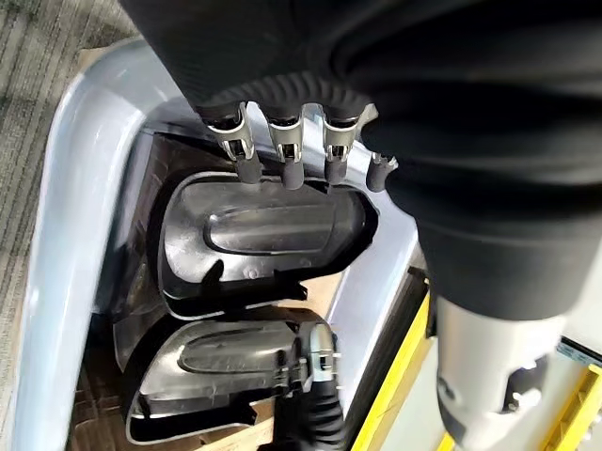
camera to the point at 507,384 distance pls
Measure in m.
0.070 m
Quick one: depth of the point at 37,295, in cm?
17.6 cm
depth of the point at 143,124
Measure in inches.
7.1 in
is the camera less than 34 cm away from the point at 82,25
No
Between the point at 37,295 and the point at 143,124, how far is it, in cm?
11.6 cm
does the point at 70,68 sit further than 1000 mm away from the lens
No
